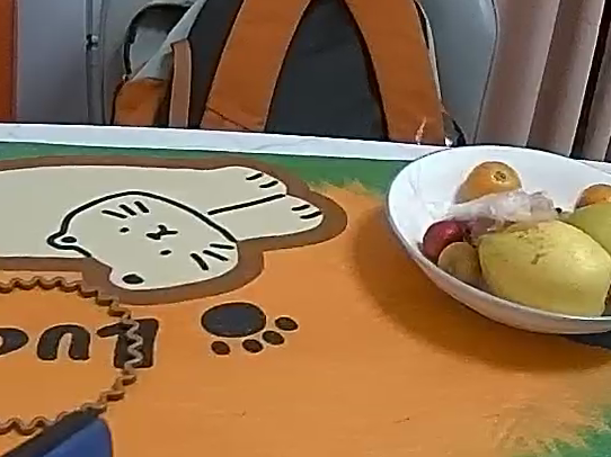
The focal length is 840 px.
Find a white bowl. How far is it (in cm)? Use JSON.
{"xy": [422, 193], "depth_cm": 56.7}
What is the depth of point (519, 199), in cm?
49.9
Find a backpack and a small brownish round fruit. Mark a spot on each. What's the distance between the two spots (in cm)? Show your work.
Backpack: pixel (284, 50), depth ≈ 88.4 cm
Small brownish round fruit: pixel (459, 258), depth ≈ 50.4 cm
Offset across the image ≈ 25.7 cm
Depth offset = 88.4 − 50.4 = 38.0 cm
Total distance = √(offset across the image² + depth offset²) = √(25.7² + 38.0²) = 45.9 cm
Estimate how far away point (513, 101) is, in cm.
185.8
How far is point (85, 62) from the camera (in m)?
1.185
